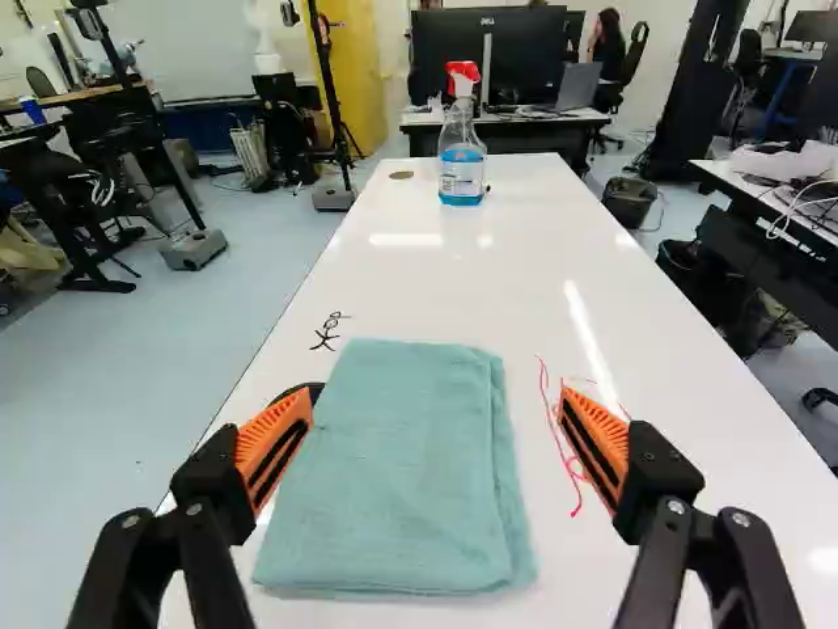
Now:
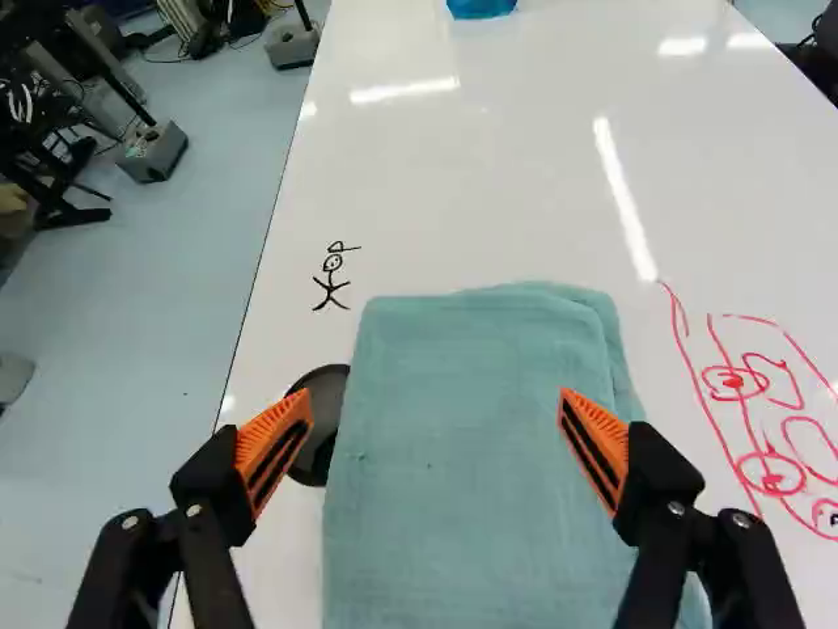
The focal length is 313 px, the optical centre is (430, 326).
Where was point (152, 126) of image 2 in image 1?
[201, 230]
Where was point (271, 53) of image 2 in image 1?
[315, 199]
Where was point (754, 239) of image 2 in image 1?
[596, 340]
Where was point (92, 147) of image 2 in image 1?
[140, 235]
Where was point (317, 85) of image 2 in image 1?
[347, 226]
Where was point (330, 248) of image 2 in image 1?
[332, 314]
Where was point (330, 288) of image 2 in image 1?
[325, 338]
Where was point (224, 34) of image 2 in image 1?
[282, 180]
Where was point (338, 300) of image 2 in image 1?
[328, 345]
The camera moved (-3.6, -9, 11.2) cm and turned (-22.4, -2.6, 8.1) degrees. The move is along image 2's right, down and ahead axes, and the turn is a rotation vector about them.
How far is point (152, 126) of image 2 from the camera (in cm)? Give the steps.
Same point in image 1: (201, 230)
Lens distortion: small
Without the rotation = (201, 230) rotated by (22.4, 2.6, -8.1) degrees = (157, 119)
Parallax in y = 119 - 126 = -7 px, too small to triangulate
Estimated depth ≈ 177.8 cm
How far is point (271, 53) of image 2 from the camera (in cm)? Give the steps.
Same point in image 1: (315, 199)
Lens distortion: small
Without the rotation = (315, 199) rotated by (22.4, 2.6, -8.1) degrees = (271, 48)
Parallax in y = 48 - 53 = -5 px, too small to triangulate
Estimated depth ≈ 200.5 cm
